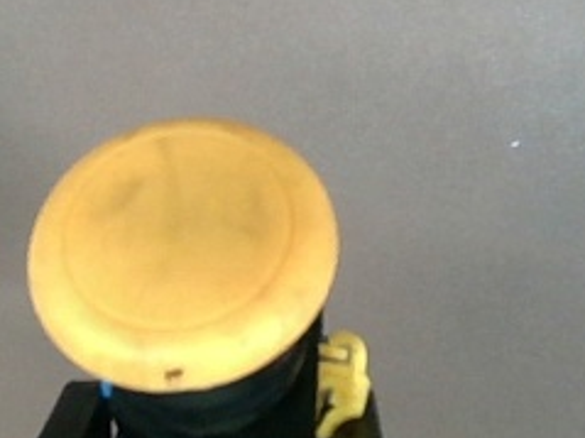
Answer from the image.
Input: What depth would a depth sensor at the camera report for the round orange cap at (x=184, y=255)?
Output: 0.117 m
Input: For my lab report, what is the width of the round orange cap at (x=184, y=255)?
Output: 0.038 m
